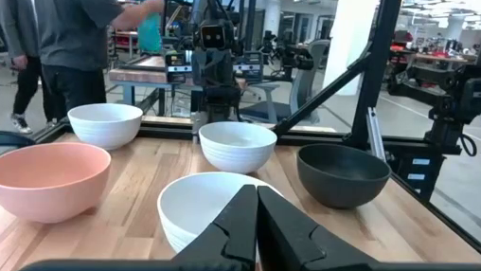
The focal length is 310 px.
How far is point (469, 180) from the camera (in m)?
2.65
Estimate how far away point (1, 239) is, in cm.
37.5
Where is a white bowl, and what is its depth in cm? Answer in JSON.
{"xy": [105, 122], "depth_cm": 59.9}
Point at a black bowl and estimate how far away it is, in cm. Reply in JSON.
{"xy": [329, 162], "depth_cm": 58.0}
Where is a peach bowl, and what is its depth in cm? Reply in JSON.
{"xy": [46, 178], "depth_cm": 47.0}
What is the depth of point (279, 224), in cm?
7.6
